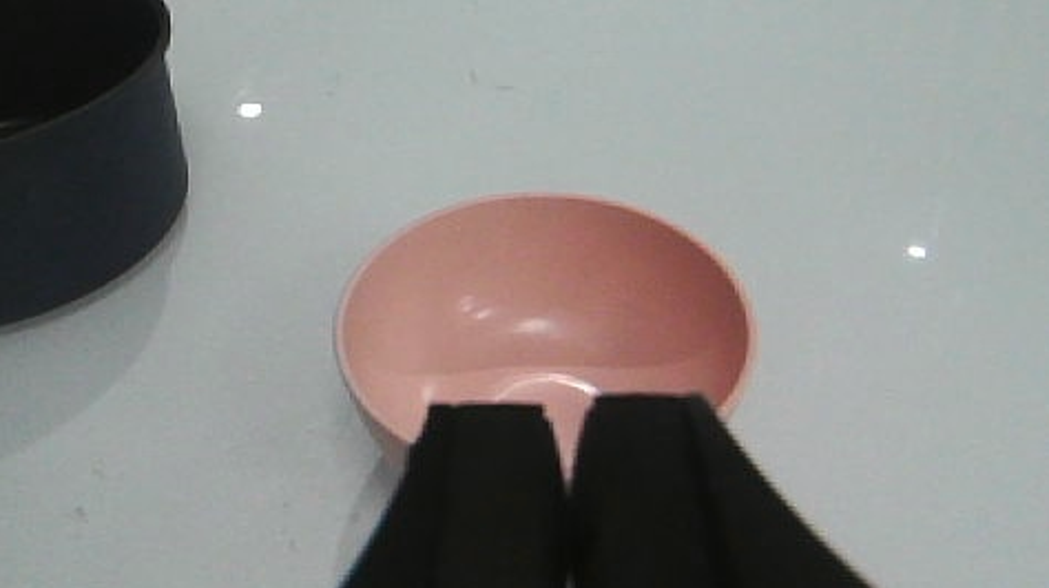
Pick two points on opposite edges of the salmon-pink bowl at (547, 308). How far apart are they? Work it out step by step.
Actual size ~ 13.2 cm
Opposite edges: (344, 300), (748, 357)
Size in the image = sqrt((748 - 344)**2 + (357 - 300)**2) = 408 px
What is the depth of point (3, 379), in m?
0.407
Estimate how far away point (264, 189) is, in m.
0.503
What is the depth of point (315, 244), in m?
0.471
